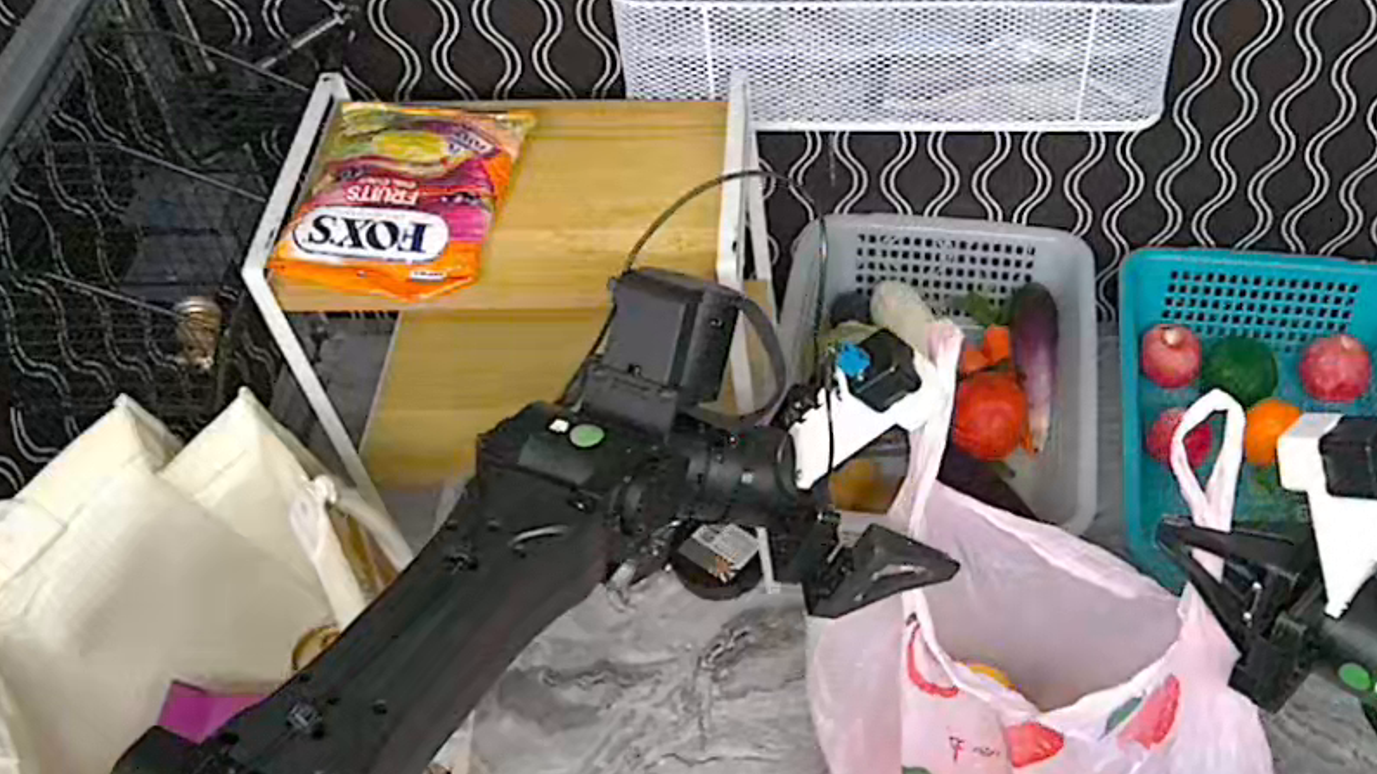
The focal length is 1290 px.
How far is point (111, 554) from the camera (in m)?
0.79
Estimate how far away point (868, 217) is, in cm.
117.1
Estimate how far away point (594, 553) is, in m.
0.59
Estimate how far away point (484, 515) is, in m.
0.56
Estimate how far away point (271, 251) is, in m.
0.78
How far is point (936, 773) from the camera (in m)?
0.78
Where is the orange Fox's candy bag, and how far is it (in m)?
(395, 199), 0.795 m
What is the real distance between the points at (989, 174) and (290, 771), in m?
0.84
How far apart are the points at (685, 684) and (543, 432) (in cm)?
42.9
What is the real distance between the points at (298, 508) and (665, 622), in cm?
35.1
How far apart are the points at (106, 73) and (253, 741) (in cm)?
72.7
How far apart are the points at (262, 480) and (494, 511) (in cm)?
29.1
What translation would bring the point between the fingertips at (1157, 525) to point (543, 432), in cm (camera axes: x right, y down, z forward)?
-31.1, -4.8, -8.6
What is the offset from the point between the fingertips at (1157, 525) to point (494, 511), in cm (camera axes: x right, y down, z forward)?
-32.2, -1.2, -12.8
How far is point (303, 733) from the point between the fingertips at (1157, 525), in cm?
43.3
